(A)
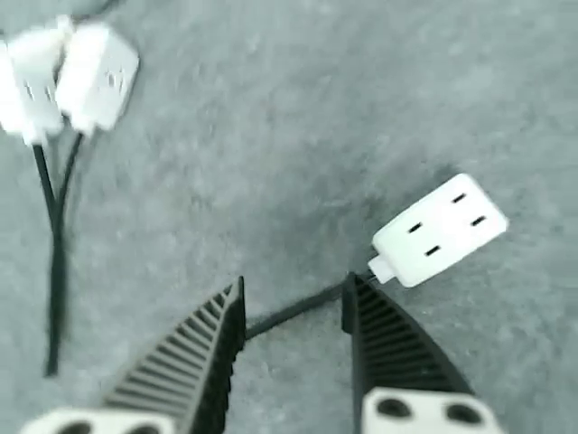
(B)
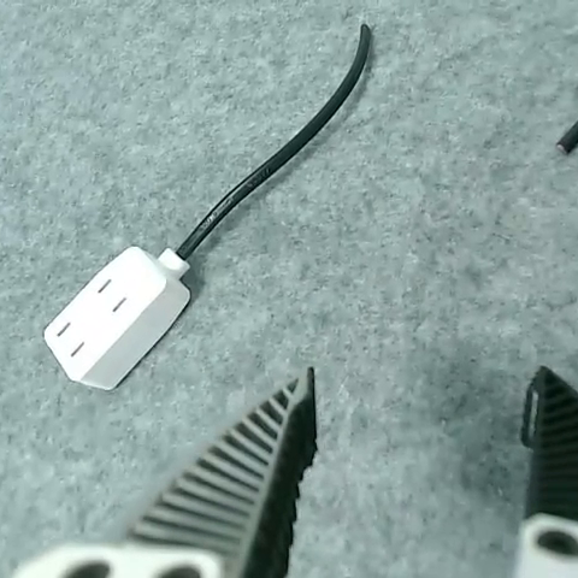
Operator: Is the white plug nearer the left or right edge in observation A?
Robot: right
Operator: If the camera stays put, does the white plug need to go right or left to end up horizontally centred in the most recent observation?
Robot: right
